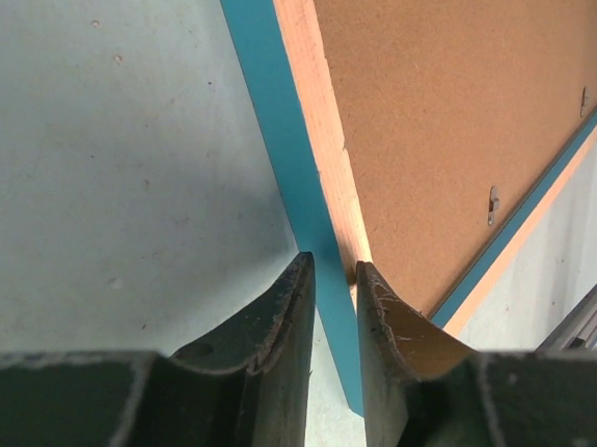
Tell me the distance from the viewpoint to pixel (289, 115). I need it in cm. Roughly 12.7 centimeters.
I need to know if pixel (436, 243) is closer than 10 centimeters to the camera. no
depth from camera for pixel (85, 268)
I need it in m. Its depth is about 0.111 meters.
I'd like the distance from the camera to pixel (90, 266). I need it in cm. It's about 11.2 centimeters away.
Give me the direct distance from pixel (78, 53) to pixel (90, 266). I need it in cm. Just about 4.9 centimeters.
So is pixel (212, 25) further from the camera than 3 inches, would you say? yes
